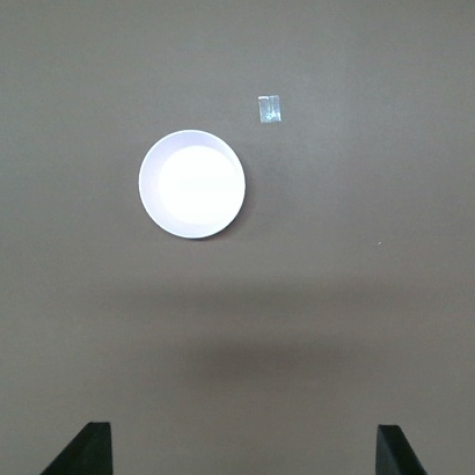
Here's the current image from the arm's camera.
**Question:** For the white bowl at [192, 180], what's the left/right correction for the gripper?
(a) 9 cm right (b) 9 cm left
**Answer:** (b) 9 cm left

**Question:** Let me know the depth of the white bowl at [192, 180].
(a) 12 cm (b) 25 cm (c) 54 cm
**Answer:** (c) 54 cm

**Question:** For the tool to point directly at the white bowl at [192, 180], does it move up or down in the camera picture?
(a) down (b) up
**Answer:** (b) up

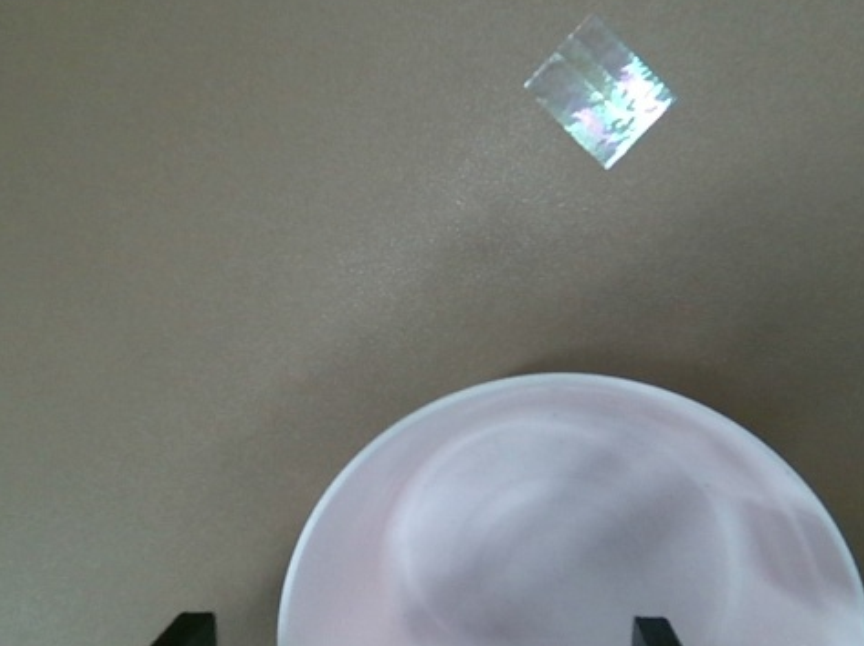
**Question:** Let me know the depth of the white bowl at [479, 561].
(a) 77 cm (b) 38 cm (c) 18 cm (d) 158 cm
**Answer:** (c) 18 cm

